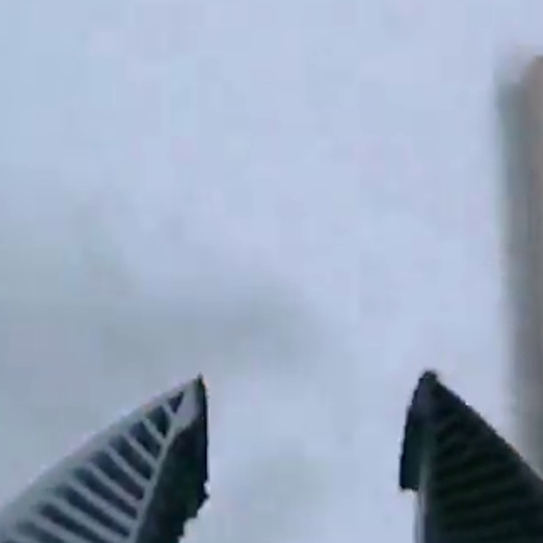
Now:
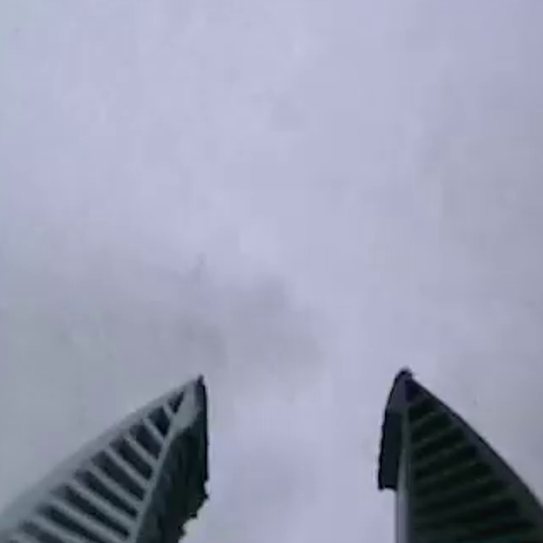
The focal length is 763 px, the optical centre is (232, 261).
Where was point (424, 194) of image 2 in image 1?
[346, 109]
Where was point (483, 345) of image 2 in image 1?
[416, 255]
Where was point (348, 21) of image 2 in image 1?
out of view
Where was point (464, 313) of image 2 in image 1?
[395, 225]
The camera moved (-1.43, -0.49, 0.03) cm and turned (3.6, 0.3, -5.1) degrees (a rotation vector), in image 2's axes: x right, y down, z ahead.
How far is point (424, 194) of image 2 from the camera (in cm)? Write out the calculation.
Same point in image 1: (346, 109)
Lens distortion: small
With the camera's turn undone = (346, 109) rotated by (-3.6, -0.3, 5.1) degrees = (352, 169)
Shift in x = 352 - 424 = -72 px
Pixels from centre = 352 - 232 = 120 px
Depth = (focal length × move right - pixels from centre × move ahead) / shift = (763 × (-1.43) - 120 × 0.03) / (-72) = (-1091.09 - 3.6) / (-72) = -1094.69 / (-72) = 15.2 cm
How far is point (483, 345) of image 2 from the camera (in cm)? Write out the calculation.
Same point in image 1: (416, 255)
Lens distortion: small
With the camera's turn undone = (416, 255) rotated by (-3.6, -0.3, 5.1) degrees = (410, 319)
Shift in x = 410 - 483 = -73 px
Pixels from centre = 410 - 232 = 178 px
Depth = (focal length × move right - pixels from centre × move ahead) / shift = (763 × (-1.43) - 178 × 0.03) / (-73) = (-1091.09 - 5.34) / (-73) = -1096.43 / (-73) = 15.0 cm
